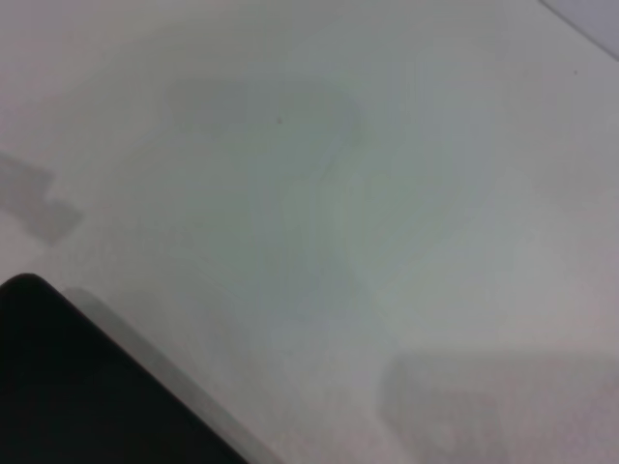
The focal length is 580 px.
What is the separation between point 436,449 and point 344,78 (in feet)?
0.677

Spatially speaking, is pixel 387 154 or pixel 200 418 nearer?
pixel 200 418

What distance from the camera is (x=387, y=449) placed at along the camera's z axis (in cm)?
23.2

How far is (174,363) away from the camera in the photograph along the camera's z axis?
0.800ft

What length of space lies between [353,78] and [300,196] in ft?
0.293

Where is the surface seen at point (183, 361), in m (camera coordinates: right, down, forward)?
(-0.055, 0.053, 0.245)

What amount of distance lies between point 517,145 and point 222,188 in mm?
160

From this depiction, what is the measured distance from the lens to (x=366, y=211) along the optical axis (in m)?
0.292

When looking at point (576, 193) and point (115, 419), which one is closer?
point (115, 419)

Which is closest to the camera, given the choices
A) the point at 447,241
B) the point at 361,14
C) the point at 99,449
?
the point at 99,449

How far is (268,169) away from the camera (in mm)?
301

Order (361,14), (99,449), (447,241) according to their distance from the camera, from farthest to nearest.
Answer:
(361,14) > (447,241) > (99,449)

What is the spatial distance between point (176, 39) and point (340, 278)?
182mm

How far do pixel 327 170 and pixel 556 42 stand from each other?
0.173m

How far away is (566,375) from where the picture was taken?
0.830 ft

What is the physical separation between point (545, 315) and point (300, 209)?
0.408ft

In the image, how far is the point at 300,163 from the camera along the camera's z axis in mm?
304

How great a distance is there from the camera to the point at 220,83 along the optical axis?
331 millimetres

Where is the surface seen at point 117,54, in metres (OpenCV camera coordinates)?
(-0.114, -0.103, 0.338)

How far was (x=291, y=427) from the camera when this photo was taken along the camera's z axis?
9.21 inches

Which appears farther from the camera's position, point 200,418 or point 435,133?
point 435,133

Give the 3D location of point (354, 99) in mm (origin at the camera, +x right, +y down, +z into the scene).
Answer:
(22, -76, 331)

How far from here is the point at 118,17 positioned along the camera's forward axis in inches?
13.93
